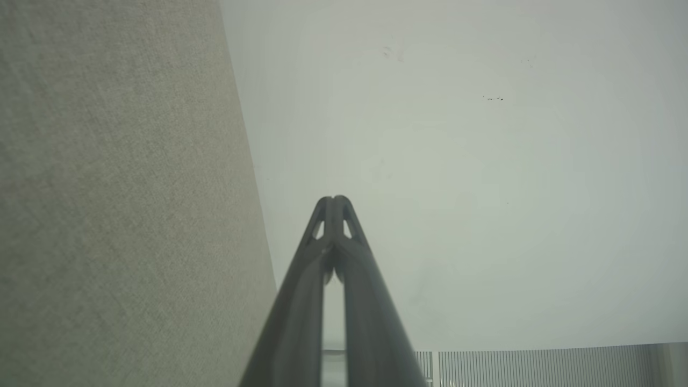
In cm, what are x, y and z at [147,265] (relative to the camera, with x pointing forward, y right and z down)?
(18.1, -13.7, 5.7)

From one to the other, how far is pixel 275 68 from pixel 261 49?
1.61 inches

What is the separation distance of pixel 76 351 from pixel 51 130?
11.6 centimetres

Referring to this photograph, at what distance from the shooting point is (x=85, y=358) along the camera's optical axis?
13.6cm

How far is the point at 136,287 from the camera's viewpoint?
0.171m

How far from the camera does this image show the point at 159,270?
193 mm

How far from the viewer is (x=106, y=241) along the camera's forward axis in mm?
149

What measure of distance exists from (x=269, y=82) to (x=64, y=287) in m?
0.458

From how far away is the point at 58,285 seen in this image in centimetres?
12.2

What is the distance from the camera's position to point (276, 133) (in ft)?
1.820

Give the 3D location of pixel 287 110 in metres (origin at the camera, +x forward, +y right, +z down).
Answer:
(0.530, -0.110, -0.151)

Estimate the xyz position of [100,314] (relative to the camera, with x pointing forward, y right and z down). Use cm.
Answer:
(14.5, -14.0, 7.5)

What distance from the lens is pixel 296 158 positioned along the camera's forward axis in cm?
57.6

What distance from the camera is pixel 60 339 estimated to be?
12.3cm

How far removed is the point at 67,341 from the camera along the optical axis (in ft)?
0.414
